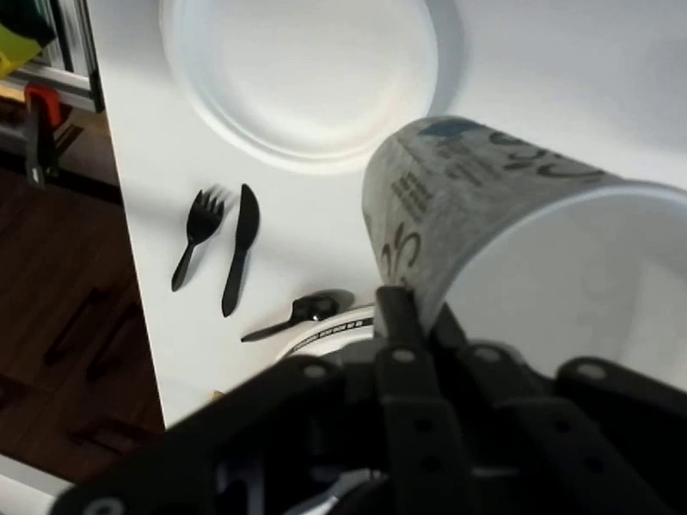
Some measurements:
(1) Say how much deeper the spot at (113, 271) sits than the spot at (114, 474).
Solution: The spot at (113, 271) is farther by 1305 mm.
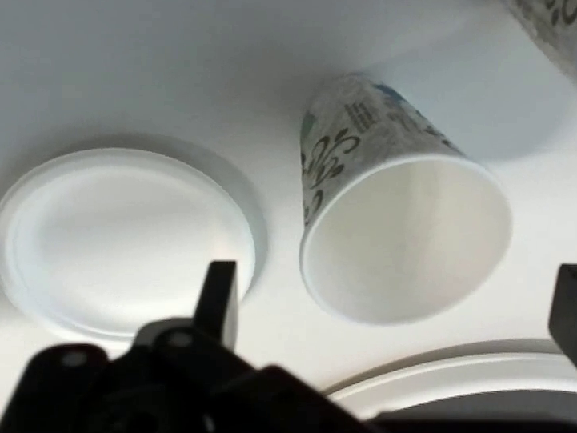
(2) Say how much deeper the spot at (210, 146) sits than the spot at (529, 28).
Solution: The spot at (210, 146) is farther by 83 mm.
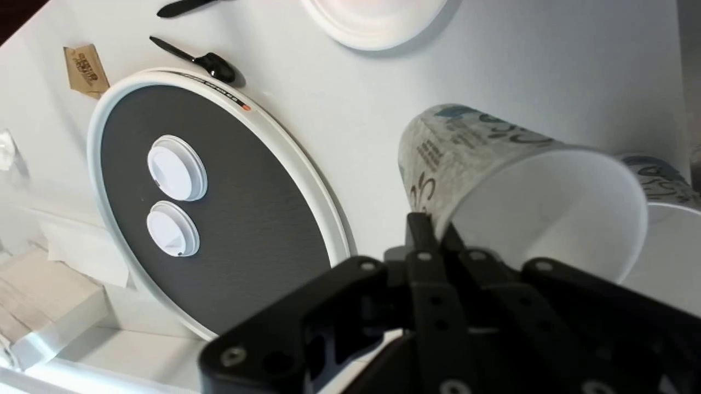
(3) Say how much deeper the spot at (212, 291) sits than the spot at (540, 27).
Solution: The spot at (212, 291) is farther by 353 mm.
